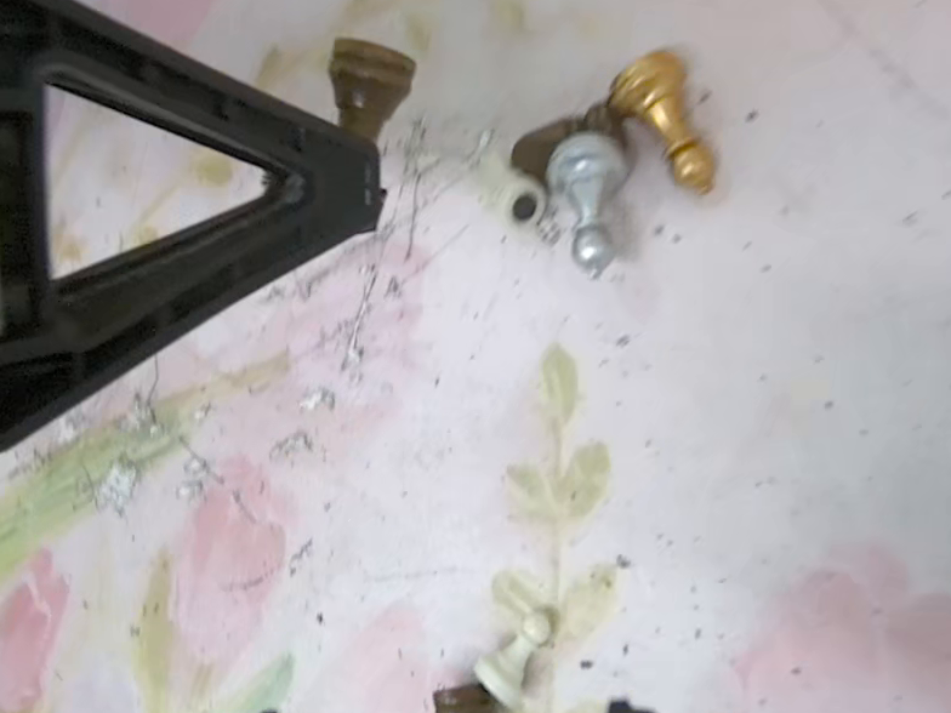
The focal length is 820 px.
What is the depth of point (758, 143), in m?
0.25
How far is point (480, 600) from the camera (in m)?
0.26
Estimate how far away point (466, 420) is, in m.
0.28
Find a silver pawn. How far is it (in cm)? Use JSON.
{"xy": [591, 163], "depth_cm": 25.2}
